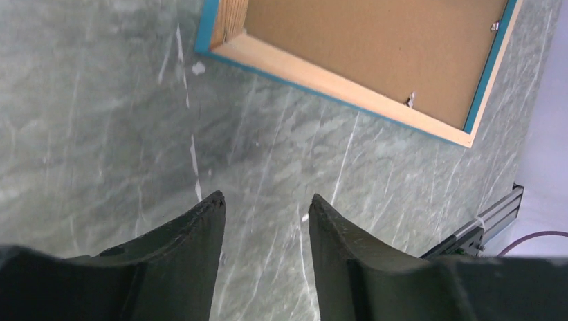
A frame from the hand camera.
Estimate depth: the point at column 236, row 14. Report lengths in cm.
14.8 centimeters.
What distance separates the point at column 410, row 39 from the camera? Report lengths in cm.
25.0 centimeters.
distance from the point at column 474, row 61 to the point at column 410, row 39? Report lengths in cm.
12.7 centimeters.
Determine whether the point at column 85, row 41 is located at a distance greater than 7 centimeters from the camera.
Yes.
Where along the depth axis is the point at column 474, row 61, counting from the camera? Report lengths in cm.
32.5 centimeters.
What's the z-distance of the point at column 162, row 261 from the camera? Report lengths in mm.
69 millimeters.
